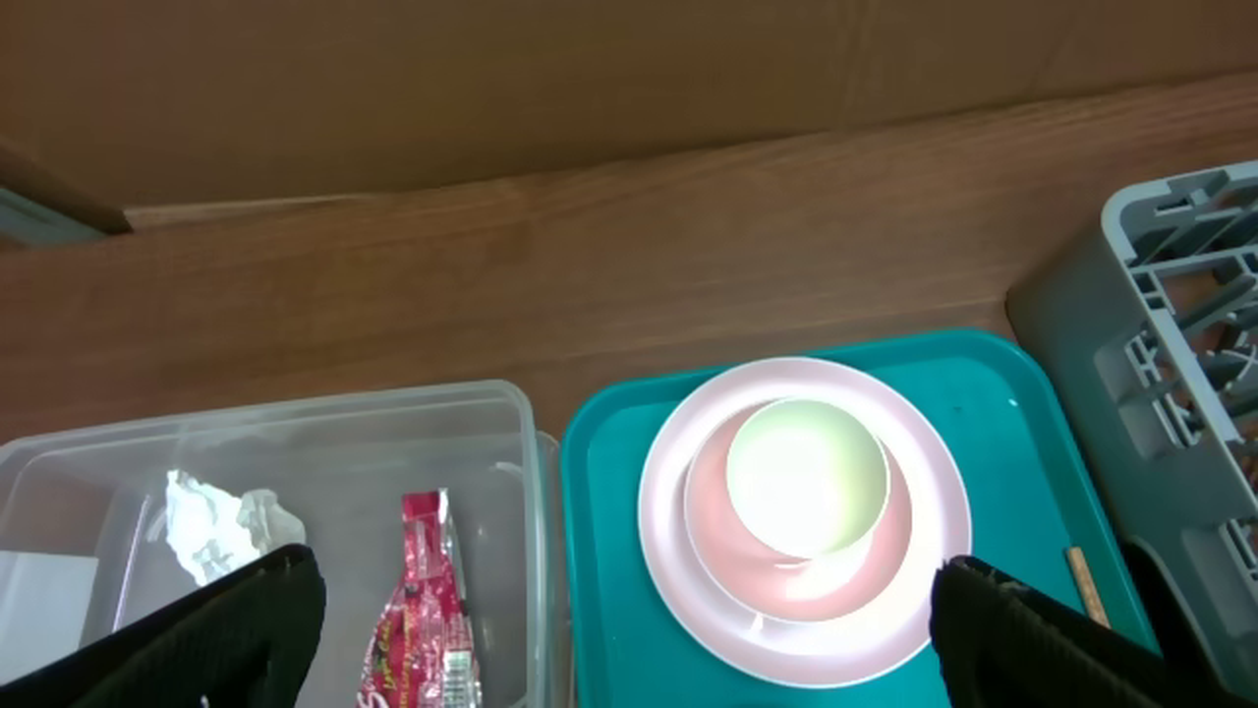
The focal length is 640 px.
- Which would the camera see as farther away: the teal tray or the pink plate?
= teal tray
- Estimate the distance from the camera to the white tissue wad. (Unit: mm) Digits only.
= 362
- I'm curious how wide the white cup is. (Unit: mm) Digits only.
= 73
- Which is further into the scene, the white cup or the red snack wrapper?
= red snack wrapper
